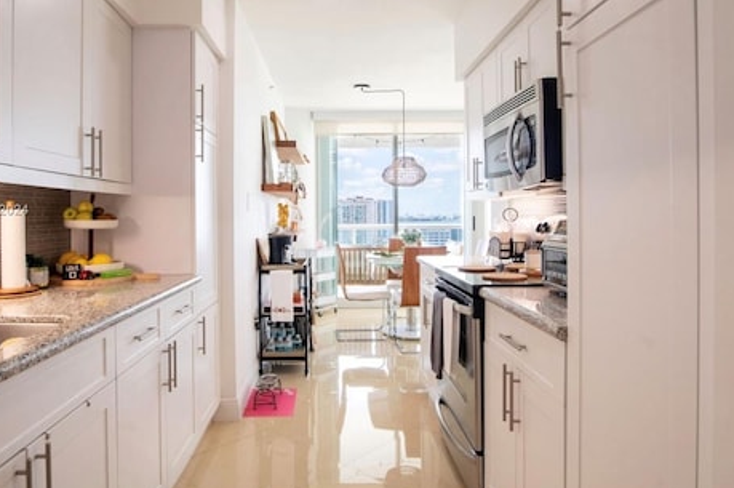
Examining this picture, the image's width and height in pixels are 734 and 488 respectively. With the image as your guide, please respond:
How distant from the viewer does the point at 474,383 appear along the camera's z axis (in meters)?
2.06

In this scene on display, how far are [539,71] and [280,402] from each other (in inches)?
98.1

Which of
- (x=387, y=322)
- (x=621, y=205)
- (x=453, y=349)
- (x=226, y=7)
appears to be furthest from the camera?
(x=387, y=322)

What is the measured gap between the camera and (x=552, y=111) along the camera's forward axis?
1.86 metres

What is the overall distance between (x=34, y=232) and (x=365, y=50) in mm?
2867

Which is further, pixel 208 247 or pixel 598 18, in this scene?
pixel 208 247

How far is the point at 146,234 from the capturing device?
238 cm

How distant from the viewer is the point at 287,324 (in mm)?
3981

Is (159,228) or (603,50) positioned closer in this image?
(603,50)

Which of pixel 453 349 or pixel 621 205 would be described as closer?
pixel 621 205

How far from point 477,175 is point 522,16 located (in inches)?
42.0

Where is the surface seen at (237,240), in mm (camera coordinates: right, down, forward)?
(-823, -25, 2978)

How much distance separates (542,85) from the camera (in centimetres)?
184

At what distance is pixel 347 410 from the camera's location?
3121 mm

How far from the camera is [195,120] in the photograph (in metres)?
2.38

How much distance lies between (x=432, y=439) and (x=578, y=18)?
88.2 inches

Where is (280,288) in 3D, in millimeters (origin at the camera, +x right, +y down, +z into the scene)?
(-638, 319, 3486)

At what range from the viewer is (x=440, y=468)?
245 cm

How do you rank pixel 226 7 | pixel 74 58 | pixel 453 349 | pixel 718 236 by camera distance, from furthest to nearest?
pixel 226 7 → pixel 453 349 → pixel 74 58 → pixel 718 236

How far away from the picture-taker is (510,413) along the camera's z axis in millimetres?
1774

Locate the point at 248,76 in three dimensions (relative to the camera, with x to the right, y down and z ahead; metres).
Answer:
(-0.88, -1.24, 3.41)

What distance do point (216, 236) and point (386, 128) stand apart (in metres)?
4.06

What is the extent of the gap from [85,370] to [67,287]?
858 mm
